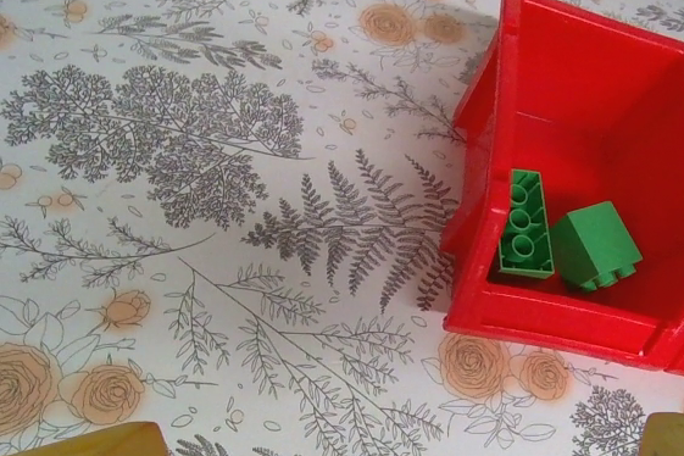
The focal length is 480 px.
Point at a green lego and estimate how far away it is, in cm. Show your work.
Location: (596, 254)
Opposite edges: (572, 212), (611, 284)
Size in pixels = √((611 − 572)² + (284 − 212)²) = 82 px
True size ≈ 4.4 cm
Distance = focal length × true size / size in pixels = 480 × 4.4 / 82 = 25.8 cm
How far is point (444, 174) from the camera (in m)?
0.295
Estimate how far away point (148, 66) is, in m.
0.278
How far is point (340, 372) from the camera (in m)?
0.237
